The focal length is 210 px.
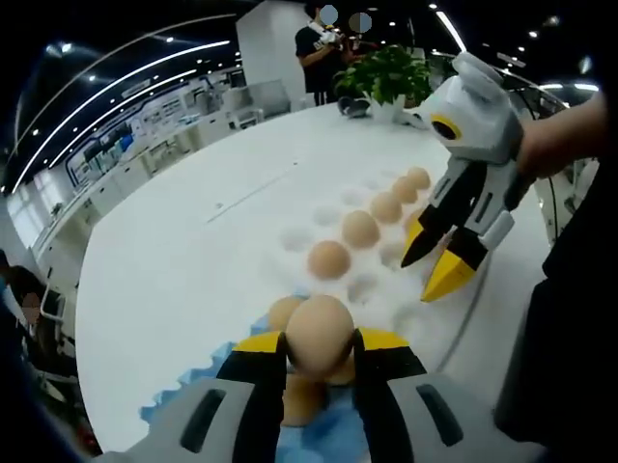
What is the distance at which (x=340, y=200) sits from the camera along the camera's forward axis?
287mm

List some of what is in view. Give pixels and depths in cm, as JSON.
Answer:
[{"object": "white table", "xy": [184, 270], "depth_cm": 26.4}]

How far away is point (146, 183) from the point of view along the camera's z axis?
622 mm

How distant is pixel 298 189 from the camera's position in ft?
1.242

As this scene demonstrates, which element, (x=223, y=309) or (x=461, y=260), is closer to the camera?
(x=461, y=260)

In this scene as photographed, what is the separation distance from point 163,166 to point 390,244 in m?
3.983

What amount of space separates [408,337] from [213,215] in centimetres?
36.6

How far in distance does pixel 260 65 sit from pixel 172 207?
344.4 centimetres

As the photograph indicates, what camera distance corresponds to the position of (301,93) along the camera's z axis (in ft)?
7.036

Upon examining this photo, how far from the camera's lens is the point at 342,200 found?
28.6cm

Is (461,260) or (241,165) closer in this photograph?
(461,260)

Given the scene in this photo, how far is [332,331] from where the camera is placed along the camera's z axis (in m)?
0.098

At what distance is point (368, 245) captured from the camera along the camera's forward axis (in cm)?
21.6

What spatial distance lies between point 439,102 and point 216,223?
0.362 m

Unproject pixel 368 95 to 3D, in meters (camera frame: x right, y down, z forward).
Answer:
(0.204, -0.543, 0.638)

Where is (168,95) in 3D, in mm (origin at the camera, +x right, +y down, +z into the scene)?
(-3573, -3389, 3114)

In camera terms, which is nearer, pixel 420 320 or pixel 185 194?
pixel 420 320

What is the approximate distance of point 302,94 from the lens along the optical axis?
84.05 inches
